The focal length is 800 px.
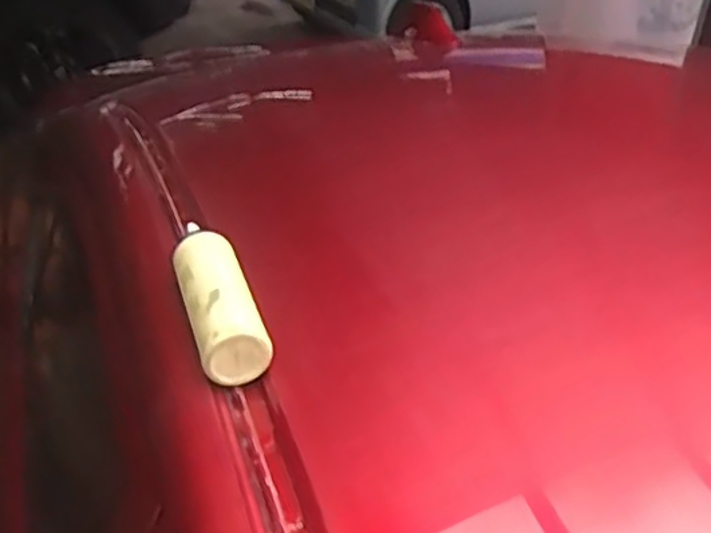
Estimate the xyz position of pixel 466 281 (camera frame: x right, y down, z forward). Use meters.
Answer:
(0.094, 0.013, 0.672)

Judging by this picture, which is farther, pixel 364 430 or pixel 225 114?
pixel 225 114

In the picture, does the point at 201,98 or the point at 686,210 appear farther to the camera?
the point at 201,98

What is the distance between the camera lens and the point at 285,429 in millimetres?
598

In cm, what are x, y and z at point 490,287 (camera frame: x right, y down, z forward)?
(11.3, 1.7, 66.6)

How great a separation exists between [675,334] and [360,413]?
25.9 cm

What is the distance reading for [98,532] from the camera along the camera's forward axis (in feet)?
7.482

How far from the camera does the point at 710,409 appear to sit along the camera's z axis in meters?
0.591

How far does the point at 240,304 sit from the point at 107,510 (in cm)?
187.5

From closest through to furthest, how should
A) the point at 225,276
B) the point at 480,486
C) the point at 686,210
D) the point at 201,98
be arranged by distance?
1. the point at 480,486
2. the point at 225,276
3. the point at 686,210
4. the point at 201,98

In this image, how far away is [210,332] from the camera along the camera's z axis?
59.7cm

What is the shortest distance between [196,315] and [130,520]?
6.116ft

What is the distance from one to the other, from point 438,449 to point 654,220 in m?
0.339

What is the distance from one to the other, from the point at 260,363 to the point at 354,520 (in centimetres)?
14.8

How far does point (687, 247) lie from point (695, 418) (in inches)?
7.48

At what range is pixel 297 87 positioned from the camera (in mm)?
1438

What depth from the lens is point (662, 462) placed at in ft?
1.922

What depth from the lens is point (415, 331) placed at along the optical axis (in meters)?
0.636

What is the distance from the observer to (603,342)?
2.041 feet

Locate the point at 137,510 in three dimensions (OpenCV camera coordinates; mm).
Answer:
(-632, 707, 2305)

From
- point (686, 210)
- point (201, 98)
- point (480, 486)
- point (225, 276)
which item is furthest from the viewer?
point (201, 98)

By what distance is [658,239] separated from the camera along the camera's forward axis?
0.724 m
